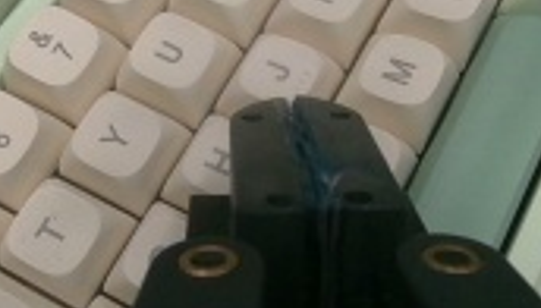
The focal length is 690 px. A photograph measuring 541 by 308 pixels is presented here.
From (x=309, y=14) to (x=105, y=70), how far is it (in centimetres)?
3.8

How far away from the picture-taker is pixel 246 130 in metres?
0.099

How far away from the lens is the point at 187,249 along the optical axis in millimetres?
79

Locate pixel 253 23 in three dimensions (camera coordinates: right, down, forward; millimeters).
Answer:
(-3, -24, 129)

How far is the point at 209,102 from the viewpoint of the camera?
0.123 m

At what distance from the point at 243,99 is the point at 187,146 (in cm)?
1.3

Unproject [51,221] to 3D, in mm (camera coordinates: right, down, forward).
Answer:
(-36, 11, 111)

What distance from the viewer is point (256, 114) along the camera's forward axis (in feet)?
0.369

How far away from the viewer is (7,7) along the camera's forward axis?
5.24 inches

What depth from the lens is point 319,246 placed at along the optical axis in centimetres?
8.5

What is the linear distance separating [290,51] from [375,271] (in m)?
0.052

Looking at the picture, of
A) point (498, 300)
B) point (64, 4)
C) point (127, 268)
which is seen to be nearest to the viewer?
point (498, 300)

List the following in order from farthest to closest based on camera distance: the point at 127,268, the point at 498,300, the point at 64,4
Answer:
the point at 64,4 → the point at 127,268 → the point at 498,300

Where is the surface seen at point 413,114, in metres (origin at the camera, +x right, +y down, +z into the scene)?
(0.024, -0.006, 0.117)

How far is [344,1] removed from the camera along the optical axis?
12.6cm

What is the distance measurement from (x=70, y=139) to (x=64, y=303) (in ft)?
0.096

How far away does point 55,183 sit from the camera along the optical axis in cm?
11.4

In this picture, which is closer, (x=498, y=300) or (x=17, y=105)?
(x=498, y=300)

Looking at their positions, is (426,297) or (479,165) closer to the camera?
(426,297)

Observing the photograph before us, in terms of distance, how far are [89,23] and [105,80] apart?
0.41 inches

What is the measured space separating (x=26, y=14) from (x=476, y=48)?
85 mm

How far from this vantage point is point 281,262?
0.083 meters
